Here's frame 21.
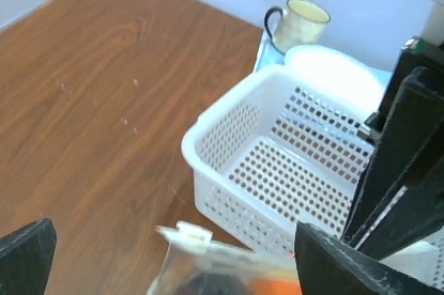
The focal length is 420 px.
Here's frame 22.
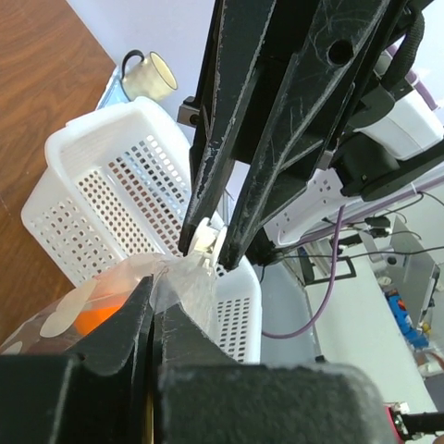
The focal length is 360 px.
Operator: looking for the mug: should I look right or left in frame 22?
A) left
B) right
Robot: A)
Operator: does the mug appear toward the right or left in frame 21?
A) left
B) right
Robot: B)
